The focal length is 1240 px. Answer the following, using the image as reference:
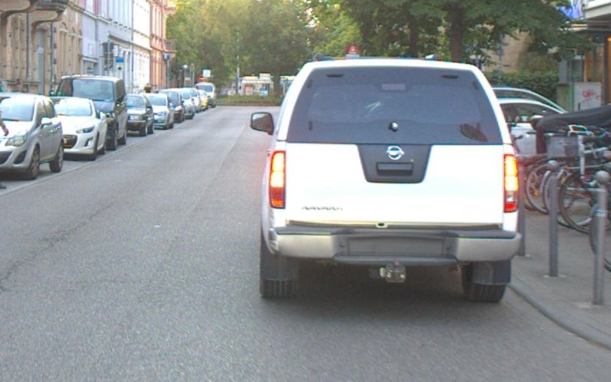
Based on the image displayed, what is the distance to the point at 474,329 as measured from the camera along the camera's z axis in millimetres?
8185

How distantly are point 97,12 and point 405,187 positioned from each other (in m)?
58.0

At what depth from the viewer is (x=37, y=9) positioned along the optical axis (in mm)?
46304

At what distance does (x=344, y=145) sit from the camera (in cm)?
850

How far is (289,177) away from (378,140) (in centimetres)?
65

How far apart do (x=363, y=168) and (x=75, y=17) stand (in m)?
51.1

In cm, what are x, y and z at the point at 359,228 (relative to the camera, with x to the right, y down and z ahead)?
(36, 24, 850)

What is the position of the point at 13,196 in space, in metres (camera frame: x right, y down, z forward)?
(-4.28, 0.08, 18.07)

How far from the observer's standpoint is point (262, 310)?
29.3 ft

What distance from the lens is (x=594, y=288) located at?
32.2 feet

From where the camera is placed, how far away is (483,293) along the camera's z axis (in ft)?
31.2

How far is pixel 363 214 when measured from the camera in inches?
335

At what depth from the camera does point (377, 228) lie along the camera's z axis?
855 cm

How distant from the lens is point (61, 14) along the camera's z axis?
156ft

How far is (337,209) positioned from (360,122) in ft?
1.95

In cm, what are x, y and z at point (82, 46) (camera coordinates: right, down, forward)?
(-1089, -672, 6006)
